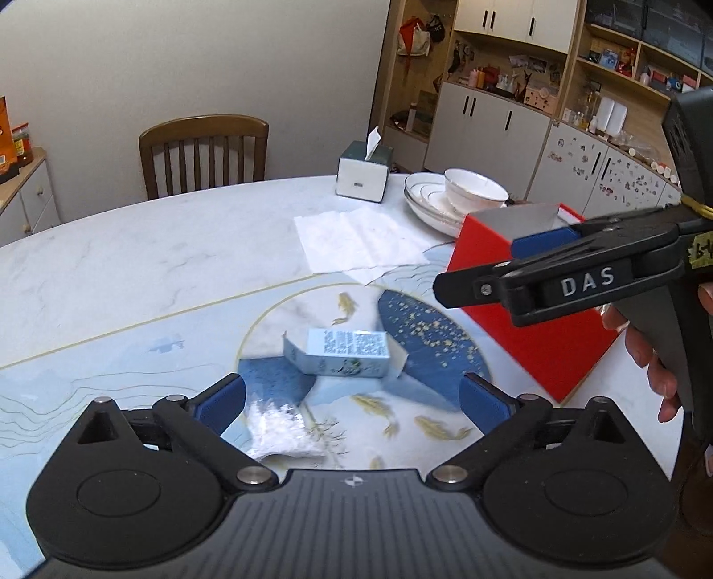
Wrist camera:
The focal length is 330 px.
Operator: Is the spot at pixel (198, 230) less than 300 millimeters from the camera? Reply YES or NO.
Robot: NO
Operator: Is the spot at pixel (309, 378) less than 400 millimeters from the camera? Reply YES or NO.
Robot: YES
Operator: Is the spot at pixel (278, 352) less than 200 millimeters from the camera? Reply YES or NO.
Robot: NO
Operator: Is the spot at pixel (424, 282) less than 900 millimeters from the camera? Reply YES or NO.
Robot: YES
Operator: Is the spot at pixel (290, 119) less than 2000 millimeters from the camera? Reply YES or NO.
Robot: YES
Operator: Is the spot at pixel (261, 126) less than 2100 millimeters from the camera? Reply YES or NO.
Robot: YES
